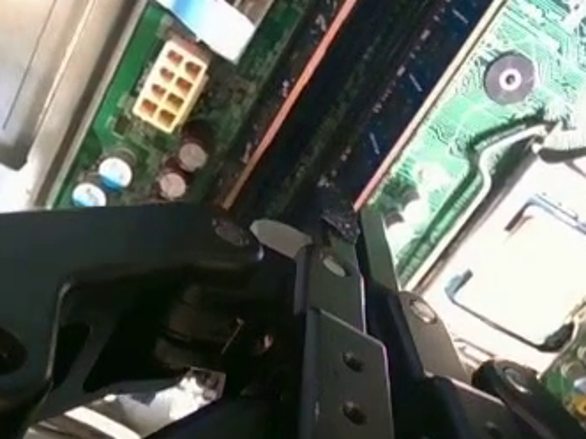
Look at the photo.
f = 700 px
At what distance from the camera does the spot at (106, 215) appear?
0.102 meters.
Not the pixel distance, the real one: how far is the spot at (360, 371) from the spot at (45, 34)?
0.131 meters.
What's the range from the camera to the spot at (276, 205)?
0.173 meters.
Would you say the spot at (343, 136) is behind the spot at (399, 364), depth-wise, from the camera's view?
Yes.
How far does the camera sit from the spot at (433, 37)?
0.143 meters.
